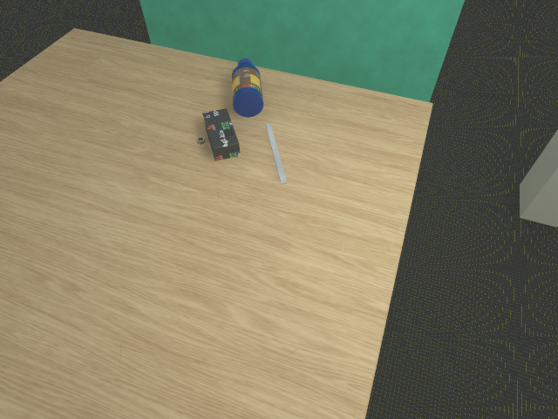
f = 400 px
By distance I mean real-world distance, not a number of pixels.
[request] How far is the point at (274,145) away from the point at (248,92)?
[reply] 10.5 centimetres
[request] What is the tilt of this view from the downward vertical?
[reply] 39 deg
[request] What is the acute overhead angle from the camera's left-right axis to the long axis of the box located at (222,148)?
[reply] 73 deg
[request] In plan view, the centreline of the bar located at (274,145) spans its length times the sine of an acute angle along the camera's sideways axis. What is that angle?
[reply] 11 deg
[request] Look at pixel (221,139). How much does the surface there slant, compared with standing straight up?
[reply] 90 deg
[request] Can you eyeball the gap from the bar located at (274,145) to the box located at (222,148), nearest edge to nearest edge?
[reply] 5.5 centimetres
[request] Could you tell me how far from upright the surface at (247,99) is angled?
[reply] 0 deg
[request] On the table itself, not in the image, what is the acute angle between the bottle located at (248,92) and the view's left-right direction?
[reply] 84 deg
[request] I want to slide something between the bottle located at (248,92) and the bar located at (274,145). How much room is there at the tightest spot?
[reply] 2.8 centimetres
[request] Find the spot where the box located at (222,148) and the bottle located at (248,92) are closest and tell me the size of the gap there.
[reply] 1.3 centimetres
